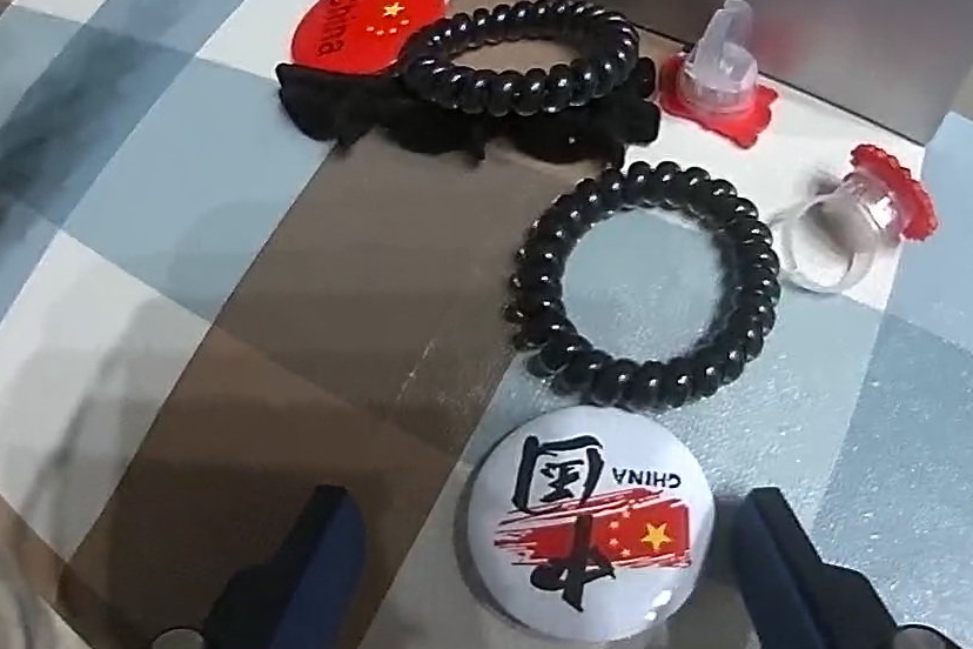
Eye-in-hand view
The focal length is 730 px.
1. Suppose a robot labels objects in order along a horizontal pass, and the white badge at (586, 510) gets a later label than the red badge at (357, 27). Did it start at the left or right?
left
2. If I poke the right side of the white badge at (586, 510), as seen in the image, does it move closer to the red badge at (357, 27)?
yes
